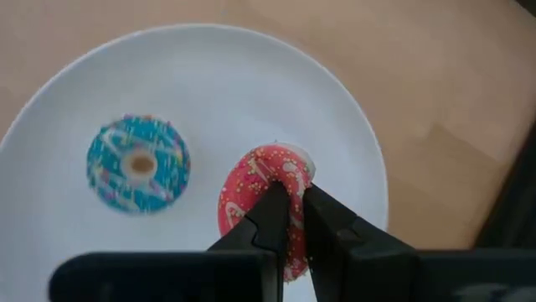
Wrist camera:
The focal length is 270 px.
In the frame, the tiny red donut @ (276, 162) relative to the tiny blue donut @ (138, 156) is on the right.
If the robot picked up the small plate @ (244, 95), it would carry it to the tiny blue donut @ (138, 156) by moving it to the left in the frame.
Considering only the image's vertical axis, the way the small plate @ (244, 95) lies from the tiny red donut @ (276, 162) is up.
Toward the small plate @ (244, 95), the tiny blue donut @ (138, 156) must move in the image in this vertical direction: up.
